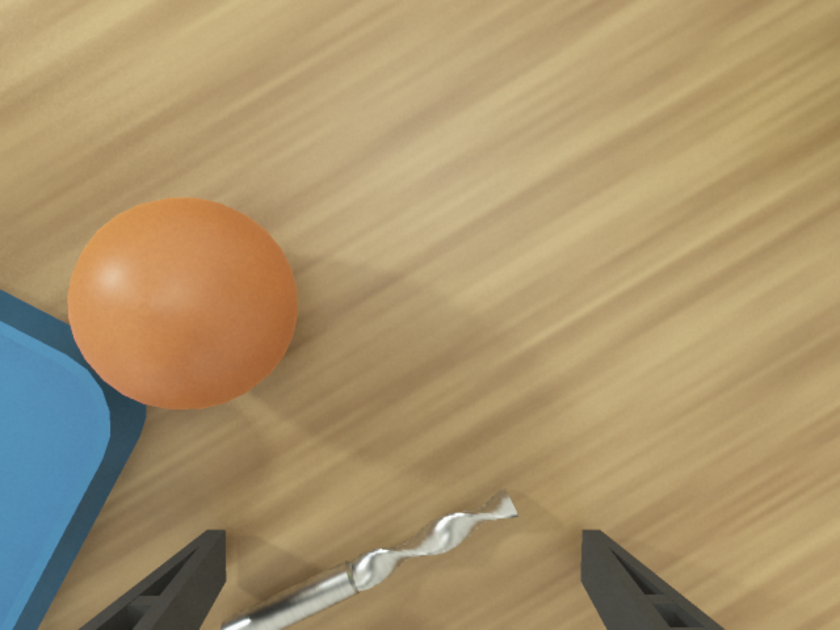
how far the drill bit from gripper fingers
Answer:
approx. 9 millimetres
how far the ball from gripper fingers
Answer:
approx. 77 millimetres
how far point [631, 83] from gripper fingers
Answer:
approx. 119 millimetres
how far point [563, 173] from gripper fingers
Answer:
approx. 94 millimetres
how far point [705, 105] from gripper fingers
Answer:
approx. 124 millimetres
